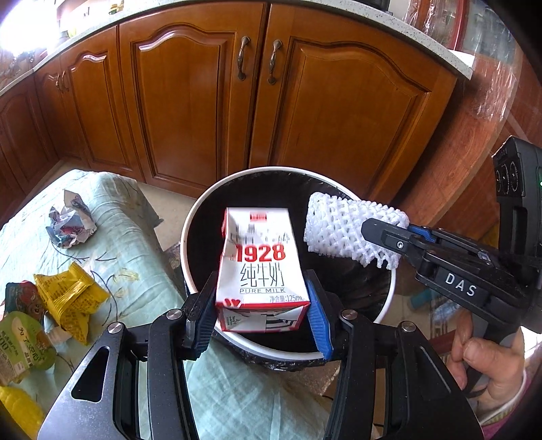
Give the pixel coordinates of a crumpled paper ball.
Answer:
(72,222)

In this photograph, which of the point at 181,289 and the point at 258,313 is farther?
the point at 181,289

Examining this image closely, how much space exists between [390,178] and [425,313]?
2.107 feet

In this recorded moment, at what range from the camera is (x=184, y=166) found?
0.680 meters

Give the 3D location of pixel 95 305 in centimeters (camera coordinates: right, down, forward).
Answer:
(-13.3, 6.6, 11.9)

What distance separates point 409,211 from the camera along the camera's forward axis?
540 mm

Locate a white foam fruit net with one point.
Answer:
(349, 234)

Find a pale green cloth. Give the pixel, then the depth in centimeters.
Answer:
(142,271), 16.4 centimeters

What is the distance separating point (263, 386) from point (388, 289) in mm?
136

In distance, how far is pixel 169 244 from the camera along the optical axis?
707mm

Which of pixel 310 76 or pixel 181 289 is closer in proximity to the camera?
pixel 181 289

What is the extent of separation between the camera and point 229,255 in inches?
4.50

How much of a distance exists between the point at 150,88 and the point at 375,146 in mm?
648

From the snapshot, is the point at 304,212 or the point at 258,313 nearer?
the point at 258,313

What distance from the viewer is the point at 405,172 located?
0.460 meters

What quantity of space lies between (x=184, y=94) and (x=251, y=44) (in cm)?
23.5

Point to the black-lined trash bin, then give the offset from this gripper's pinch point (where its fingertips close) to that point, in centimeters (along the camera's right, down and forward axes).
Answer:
(188, 223), offset (-6.2, -3.4, 4.1)

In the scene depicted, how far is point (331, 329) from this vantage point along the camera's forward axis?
0.227 ft

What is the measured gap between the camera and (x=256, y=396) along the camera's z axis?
12.0cm

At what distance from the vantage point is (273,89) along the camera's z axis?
41.3 centimetres

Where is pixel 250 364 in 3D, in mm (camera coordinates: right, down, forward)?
(-8, 119, 146)
